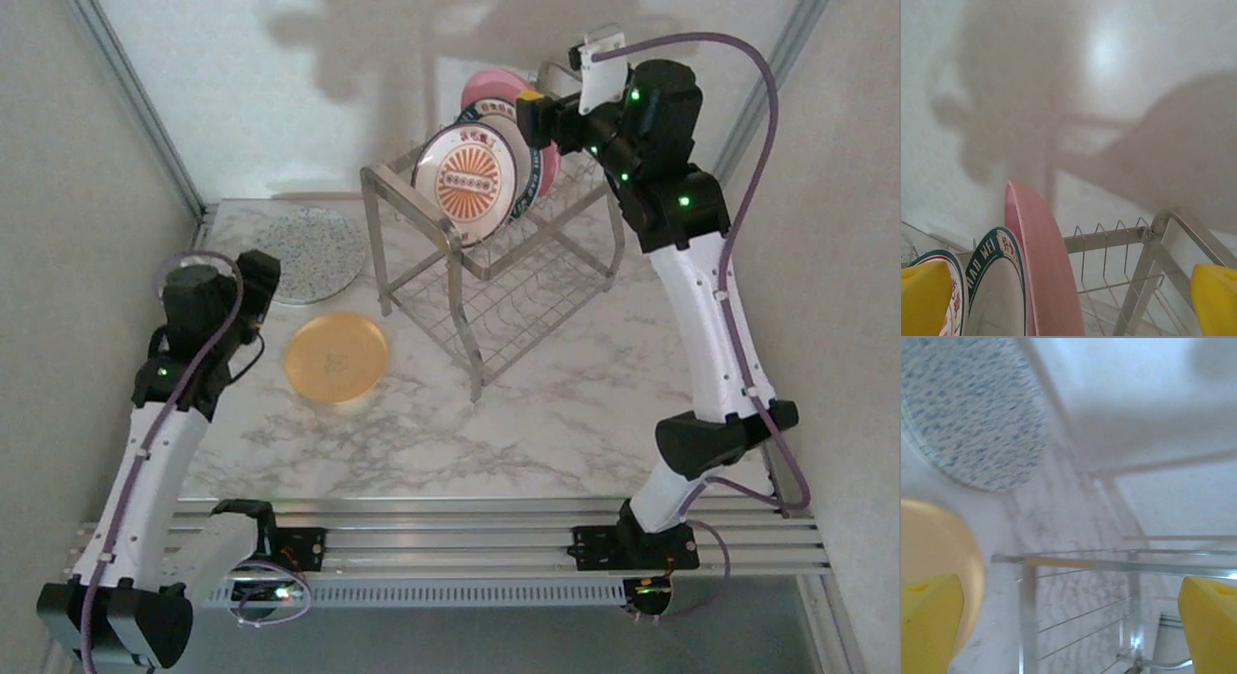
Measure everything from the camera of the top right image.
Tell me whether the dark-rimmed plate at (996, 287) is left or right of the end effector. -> Left.
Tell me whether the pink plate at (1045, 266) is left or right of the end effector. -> Left.
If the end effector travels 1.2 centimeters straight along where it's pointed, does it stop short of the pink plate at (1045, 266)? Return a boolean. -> True
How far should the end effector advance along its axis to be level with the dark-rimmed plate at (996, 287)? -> 105 millimeters.
